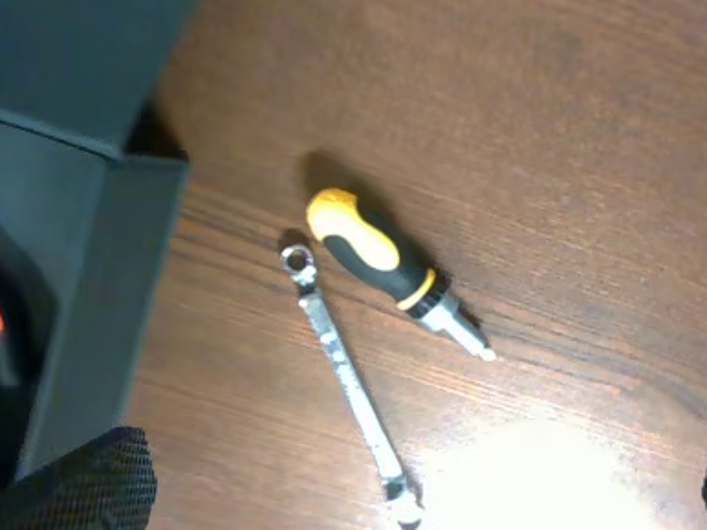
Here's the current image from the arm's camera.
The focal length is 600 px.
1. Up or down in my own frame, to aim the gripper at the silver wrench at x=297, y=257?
Down.
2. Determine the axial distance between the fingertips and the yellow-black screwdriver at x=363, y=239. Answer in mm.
176 millimetres.
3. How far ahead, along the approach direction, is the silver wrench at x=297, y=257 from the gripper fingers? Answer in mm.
198 millimetres.
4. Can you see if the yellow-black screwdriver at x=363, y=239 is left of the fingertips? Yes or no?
Yes.
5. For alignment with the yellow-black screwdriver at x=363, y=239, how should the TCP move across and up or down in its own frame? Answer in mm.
Left by 31 millimetres, down by 40 millimetres.
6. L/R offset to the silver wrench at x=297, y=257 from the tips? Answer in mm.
Left by 68 millimetres.
